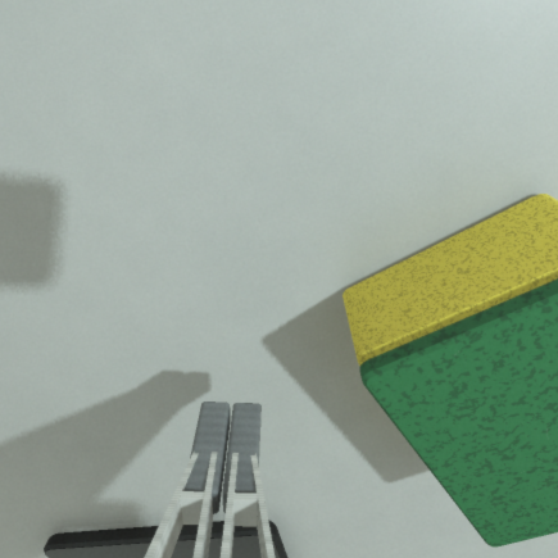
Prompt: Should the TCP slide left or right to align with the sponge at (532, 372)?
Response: Hmm, right.

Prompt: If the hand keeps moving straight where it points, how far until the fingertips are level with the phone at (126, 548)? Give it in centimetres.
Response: 2 cm along the approach axis.

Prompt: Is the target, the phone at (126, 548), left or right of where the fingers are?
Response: Hmm, left.

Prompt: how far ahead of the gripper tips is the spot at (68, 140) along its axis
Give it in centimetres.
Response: Still 3 cm.

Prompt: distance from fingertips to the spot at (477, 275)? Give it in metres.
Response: 0.09 m away.

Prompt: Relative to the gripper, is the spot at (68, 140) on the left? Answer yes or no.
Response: Yes.

